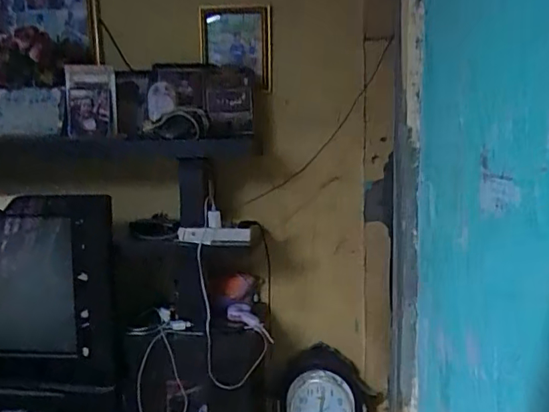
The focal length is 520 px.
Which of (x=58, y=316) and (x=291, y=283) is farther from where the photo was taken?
(x=58, y=316)

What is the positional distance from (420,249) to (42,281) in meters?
1.854

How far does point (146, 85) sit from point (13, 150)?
45.2cm

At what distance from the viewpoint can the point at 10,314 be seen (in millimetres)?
2204

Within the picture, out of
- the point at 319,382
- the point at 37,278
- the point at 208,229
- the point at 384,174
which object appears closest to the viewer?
the point at 208,229

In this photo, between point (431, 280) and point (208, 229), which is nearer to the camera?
point (431, 280)

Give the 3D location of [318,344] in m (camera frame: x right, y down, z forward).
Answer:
(0.157, 0.490, 1.854)

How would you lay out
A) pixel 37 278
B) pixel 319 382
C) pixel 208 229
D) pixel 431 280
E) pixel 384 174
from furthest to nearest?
pixel 37 278 → pixel 319 382 → pixel 384 174 → pixel 208 229 → pixel 431 280

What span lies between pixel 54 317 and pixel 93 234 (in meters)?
0.977

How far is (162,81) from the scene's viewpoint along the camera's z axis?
4.557 ft

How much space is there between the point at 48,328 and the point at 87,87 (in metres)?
1.254

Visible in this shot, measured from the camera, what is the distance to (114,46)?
1.590 meters

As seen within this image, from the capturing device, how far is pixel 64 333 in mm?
2281

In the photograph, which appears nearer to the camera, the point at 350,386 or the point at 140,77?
the point at 140,77

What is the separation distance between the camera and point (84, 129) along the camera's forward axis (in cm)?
148.5

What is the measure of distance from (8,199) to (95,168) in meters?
0.266

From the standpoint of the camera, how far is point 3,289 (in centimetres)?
217.5

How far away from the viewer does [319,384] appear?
1.833 metres

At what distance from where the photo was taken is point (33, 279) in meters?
2.160

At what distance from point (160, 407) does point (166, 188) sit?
25.27 inches

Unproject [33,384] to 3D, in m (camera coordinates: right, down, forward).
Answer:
(-0.678, 0.504, 1.482)

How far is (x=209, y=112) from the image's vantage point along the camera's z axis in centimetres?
145.9

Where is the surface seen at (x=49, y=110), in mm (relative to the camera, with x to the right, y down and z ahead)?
(-629, -268, 1469)
